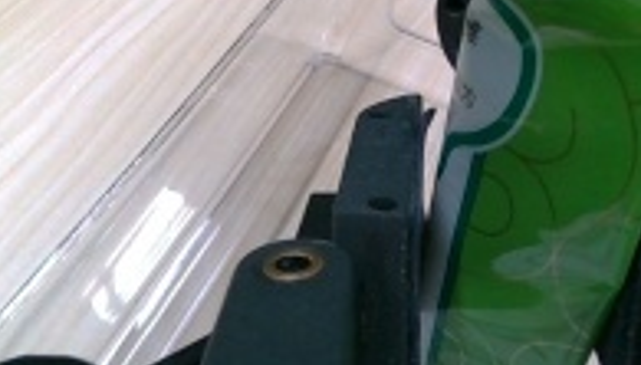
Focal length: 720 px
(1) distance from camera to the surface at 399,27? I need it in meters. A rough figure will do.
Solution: 0.43 m
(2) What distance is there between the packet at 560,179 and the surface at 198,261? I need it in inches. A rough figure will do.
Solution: 10 in
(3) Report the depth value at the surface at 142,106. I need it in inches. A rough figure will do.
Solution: 14 in
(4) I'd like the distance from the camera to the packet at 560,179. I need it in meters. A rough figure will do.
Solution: 0.07 m
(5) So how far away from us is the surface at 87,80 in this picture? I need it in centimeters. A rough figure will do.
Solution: 37 cm
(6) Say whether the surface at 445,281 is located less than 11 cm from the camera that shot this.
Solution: yes
